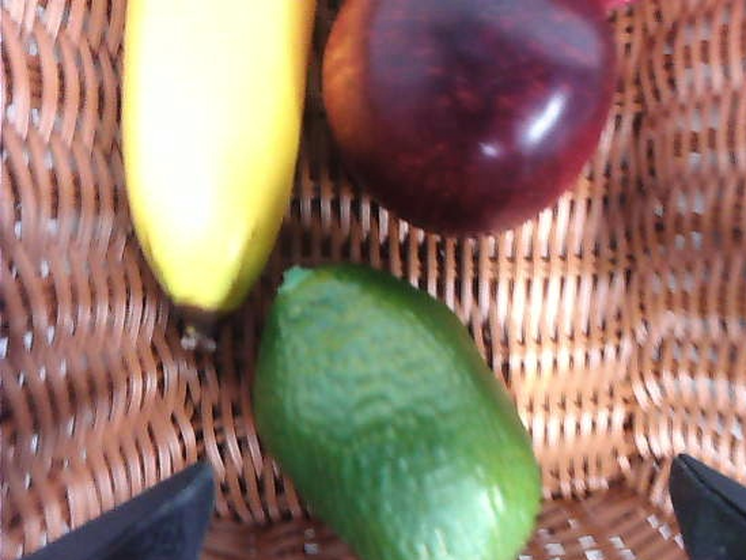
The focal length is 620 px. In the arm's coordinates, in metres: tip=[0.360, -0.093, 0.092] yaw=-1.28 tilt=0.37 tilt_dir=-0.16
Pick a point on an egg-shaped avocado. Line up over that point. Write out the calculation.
Egg-shaped avocado: at (394, 428)
Spot straight below the gripper: (445, 468)
Error right in the image ≈ -0.010 m
Error up in the image ≈ 0.008 m
Image right, in the arm's axes = (cos(yaw), sin(yaw)) = (cos(-1.28), sin(-1.28)) = (0.287, -0.958)
Image up, in the arm's axes = (-sin(yaw), cos(yaw)) = (0.958, 0.287)
Move = error right × image right + error up × image up = -0.010 × (0.287, -0.958) + 0.008 × (0.958, 0.287) = (0.005, 0.012) m
New position = tip + move = (0.360, -0.093) + (0.005, 0.012) = (0.365, -0.081) m
Length of the move = √(0.005² + 0.012²) = 0.013 m
Already lined up (within 0.02 m)? 0.013 < 0.02, so yes
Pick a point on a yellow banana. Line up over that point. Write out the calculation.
Yellow banana: at (212, 136)
Spot straight below the gripper: (445, 468)
Error right in the image ≈ -0.048 m
Error up in the image ≈ 0.071 m
Image right, in the arm's axes = (cos(yaw), sin(yaw)) = (cos(-1.28), sin(-1.28)) = (0.287, -0.958)
Image up, in the arm's axes = (-sin(yaw), cos(yaw)) = (0.958, 0.287)
Move = error right × image right + error up × image up = -0.048 × (0.287, -0.958) + 0.071 × (0.958, 0.287) = (0.054, 0.066) m
New position = tip + move = (0.360, -0.093) + (0.054, 0.066) = (0.414, -0.027) m
Length of the move = √(0.054² + 0.066²) = 0.085 m
Already lined up (within 0.02 m)? 0.085 ≥ 0.02, so no
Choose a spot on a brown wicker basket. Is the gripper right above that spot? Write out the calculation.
Brown wicker basket: at (707, 272)
Spot straight below the gripper: (445, 468)
Error right in the image ≈ 0.077 m
Error up in the image ≈ 0.043 m
Image right, in the arm's axes = (cos(yaw), sin(yaw)) = (cos(-1.28), sin(-1.28)) = (0.287, -0.958)
Image up, in the arm's axes = (-sin(yaw), cos(yaw)) = (0.958, 0.287)
Move = error right × image right + error up × image up = 0.077 × (0.287, -0.958) + 0.043 × (0.958, 0.287) = (0.063, -0.061) m
New position = tip + move = (0.360, -0.093) + (0.063, -0.061) = (0.423, -0.154) m
Length of the move = √(0.063² + (-0.061)²) = 0.088 m
Lined up (within 0.02 m)? 0.088 ≥ 0.02, so no
